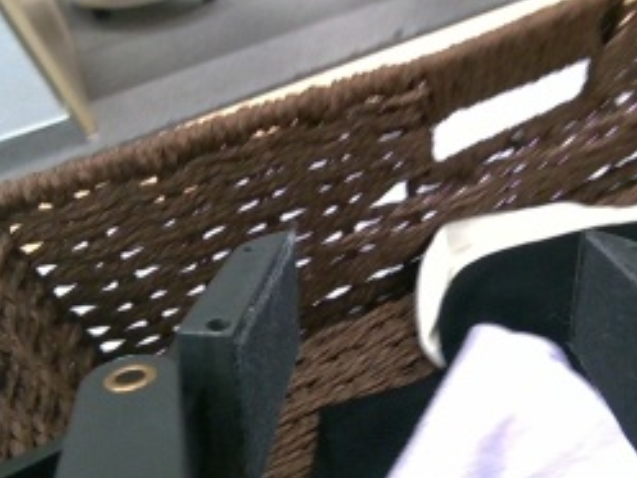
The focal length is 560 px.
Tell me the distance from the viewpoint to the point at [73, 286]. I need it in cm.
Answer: 19.1 centimetres
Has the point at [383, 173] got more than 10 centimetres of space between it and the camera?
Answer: yes
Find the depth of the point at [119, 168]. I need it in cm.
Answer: 16.9 centimetres
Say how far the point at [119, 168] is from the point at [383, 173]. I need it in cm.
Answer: 9.3 centimetres
